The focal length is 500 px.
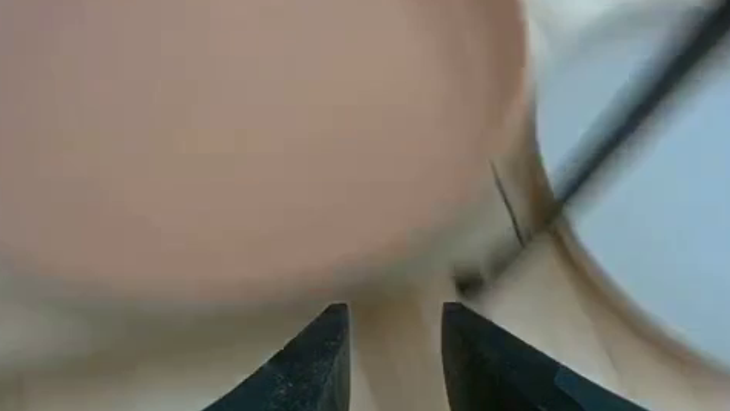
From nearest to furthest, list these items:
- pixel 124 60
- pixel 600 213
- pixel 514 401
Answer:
pixel 514 401, pixel 124 60, pixel 600 213

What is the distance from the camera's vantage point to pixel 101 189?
0.153 m

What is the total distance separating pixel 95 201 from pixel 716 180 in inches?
9.94

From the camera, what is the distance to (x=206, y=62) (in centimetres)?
17.9

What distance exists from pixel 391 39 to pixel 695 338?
0.159 meters

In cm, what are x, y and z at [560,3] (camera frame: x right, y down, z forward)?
(10.5, -10.8, 27.4)

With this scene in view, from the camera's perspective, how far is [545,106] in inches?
9.17

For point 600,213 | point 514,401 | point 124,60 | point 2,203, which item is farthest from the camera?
point 600,213

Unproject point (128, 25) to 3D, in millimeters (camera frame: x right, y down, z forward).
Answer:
(-86, -65, 182)

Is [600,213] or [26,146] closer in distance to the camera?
[26,146]

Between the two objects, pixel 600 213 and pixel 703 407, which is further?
pixel 600 213

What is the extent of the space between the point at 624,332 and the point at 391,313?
0.295 ft

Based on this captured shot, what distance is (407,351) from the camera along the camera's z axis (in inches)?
7.00

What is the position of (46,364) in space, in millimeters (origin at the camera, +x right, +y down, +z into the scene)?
(-109, 54, 164)

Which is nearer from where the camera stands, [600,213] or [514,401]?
[514,401]

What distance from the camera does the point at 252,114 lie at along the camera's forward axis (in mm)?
171

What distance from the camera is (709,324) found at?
18.9 cm

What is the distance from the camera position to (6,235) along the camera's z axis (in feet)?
0.466

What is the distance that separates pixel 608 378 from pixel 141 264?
0.165 metres

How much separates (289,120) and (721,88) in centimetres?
22.2

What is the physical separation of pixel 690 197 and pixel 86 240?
0.780 feet

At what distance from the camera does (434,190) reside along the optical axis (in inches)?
6.43

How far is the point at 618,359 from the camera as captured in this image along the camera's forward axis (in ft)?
0.599
